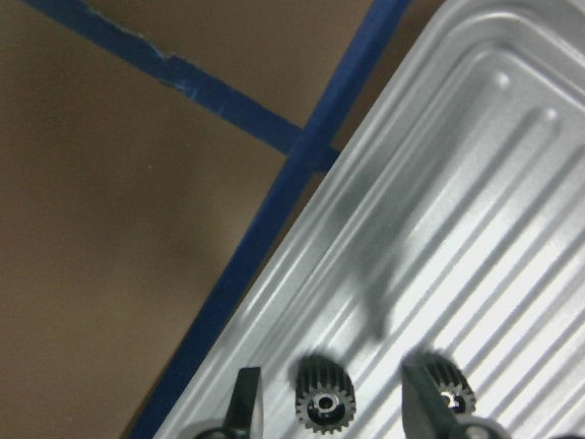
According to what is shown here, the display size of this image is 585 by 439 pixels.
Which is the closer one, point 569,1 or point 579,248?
point 569,1

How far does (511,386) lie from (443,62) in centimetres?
11.9

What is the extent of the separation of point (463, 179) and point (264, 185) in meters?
0.066

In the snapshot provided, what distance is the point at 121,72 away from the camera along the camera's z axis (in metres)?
0.151

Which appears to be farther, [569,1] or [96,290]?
[96,290]

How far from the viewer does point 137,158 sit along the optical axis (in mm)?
158

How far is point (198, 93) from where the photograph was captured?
0.152m

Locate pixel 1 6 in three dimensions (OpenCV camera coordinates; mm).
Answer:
(-90, -66, 147)

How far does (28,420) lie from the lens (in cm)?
18.5

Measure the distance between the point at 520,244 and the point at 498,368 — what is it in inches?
1.88

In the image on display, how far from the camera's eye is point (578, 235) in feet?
0.521

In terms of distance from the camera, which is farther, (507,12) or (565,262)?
(565,262)

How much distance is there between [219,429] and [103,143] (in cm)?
9.8

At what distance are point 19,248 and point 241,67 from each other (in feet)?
0.329

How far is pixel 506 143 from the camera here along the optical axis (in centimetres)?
15.2

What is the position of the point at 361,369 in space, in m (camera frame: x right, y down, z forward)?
(0.025, 0.055, 0.174)

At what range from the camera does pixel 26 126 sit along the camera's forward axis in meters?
0.156

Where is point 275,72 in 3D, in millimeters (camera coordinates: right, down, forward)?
(-5, -46, 150)

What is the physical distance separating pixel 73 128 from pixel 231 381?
105 mm

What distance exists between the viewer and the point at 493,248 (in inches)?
6.33

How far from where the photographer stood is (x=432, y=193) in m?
0.157
